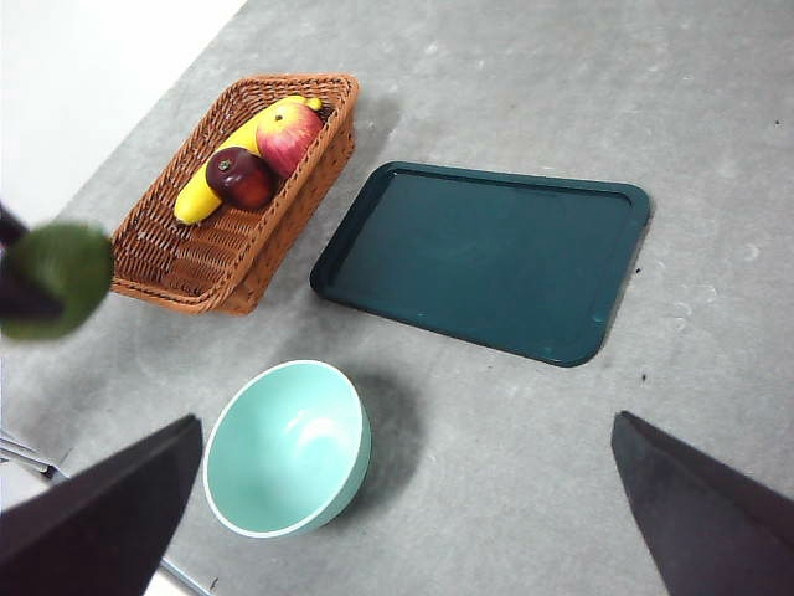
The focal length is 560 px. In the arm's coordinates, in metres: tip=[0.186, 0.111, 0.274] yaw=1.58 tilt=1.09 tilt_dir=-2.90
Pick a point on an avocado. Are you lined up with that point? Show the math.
Avocado: pixel (53, 279)
Where the gripper would land if lowered vertically: below the picture
Error right in the picture ≈ -0.206 m
Error up in the picture ≈ 0.130 m
Picture right, in the arm's axes = (cos(yaw), sin(yaw)) = (cos(1.58), sin(1.58)) = (-0.009, 1.000)
Picture up, in the arm's axes = (-sin(yaw), cos(yaw)) = (-1.000, -0.009)
Move = error right × picture right + error up × picture up = -0.206 × (-0.009, 1.000) + 0.130 × (-1.000, -0.009) = (-0.128, -0.207) m
Goal = tip + move = (0.186, 0.111) + (-0.128, -0.207) = (0.058, -0.096) m
Distance to move = √((-0.128)² + (-0.207)²) = 0.243 m
Lined up (within 0.02 m)? 0.243 ≥ 0.02, so no
